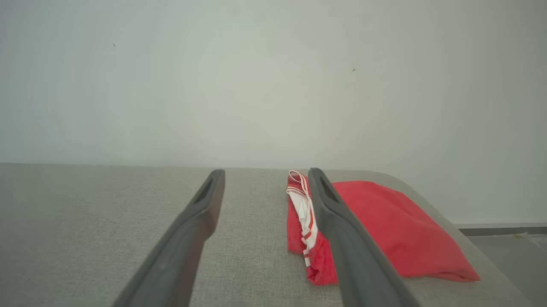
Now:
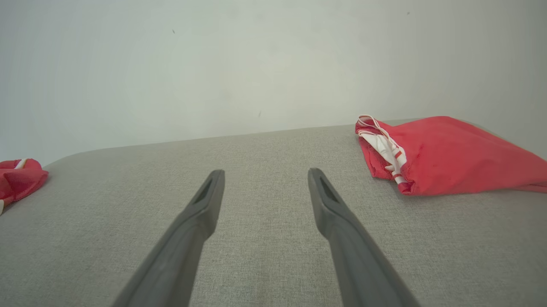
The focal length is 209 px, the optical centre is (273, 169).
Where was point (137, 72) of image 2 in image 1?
[66, 80]
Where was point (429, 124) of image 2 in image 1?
[353, 191]
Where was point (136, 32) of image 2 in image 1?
[69, 38]
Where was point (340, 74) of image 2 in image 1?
[288, 116]
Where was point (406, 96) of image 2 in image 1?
[348, 145]
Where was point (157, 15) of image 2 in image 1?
[95, 25]
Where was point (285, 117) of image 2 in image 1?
[230, 150]
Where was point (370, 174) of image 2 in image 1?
[286, 244]
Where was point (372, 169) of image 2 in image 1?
[290, 237]
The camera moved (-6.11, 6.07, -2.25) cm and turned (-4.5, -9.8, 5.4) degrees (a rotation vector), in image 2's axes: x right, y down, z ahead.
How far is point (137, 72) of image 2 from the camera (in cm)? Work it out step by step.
In image 1: (66, 80)
Lens distortion: too large to triangulate
Depth ≈ 59.1 cm
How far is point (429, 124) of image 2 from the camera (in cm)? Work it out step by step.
In image 1: (353, 191)
Lens distortion: small
Without the rotation = (353, 191) rotated by (4.5, 9.8, -5.4) degrees = (398, 166)
Shift in y = 166 − 124 = 42 px
Pixels from centre = 166 − 169 = -3 px
Depth = (focal length × move down − pixels from centre × move ahead) ÷ shift = (209 × 6.07 − (-3) × (-2.25)) ÷ 42 = (1268.63 − 6.75) ÷ 42 = 1261.88 ÷ 42 = 30.0 cm
